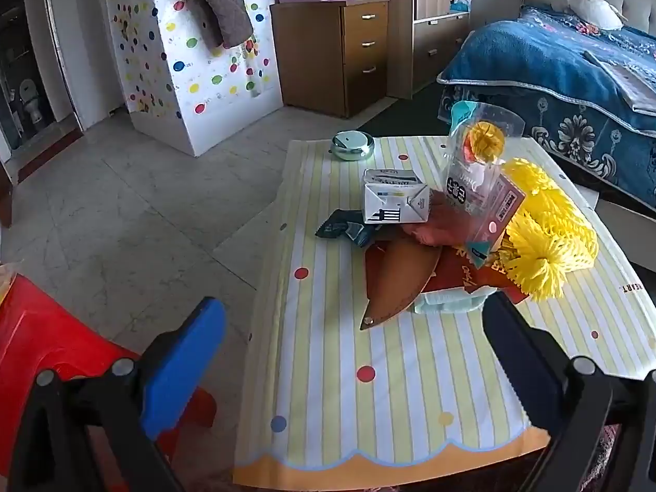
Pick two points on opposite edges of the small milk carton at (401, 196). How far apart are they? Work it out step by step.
True span ≈ 6.5 cm
Edge pixels: (363, 196), (429, 197)
Apparent span = √((429 − 363)² + (197 − 196)²) = 66 px
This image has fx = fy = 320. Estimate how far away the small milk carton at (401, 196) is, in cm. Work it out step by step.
Distance = focal length × true span ÷ apparent span = 320 × 6.5 ÷ 66 = 31.5 cm
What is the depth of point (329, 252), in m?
0.349
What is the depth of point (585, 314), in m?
0.261
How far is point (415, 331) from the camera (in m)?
0.270
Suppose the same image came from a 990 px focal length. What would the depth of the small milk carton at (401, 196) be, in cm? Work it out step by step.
Distance = focal length × true span ÷ apparent span = 990 × 6.5 ÷ 66 = 97.5 cm
